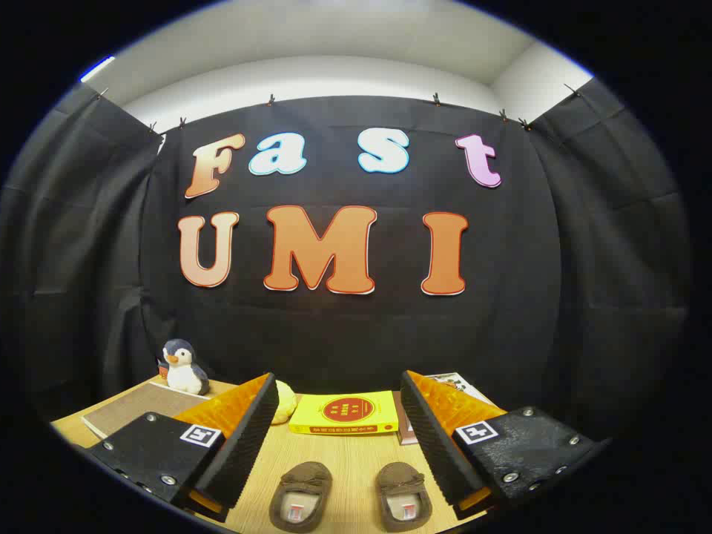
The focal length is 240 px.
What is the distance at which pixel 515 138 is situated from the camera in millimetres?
745

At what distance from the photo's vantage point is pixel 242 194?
0.802 meters

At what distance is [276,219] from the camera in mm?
767

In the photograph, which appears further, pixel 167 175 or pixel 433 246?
pixel 167 175

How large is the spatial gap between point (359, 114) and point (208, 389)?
1.263 m

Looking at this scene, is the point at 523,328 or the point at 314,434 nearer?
the point at 314,434

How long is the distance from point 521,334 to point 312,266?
2.625 ft

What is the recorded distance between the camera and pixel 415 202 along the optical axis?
0.770 meters

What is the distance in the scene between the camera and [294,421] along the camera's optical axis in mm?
442

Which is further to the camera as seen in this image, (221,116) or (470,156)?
(221,116)

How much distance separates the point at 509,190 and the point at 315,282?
2.770 feet

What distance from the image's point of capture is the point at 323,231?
75.8 cm

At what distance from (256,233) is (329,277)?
0.311 m

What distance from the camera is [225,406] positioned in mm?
88

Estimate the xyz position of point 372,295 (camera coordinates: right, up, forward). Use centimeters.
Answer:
(5.2, -10.1, 75.0)

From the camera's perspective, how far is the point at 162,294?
0.807 m

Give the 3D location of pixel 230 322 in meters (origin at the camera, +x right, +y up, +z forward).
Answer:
(-0.447, -0.227, 0.764)
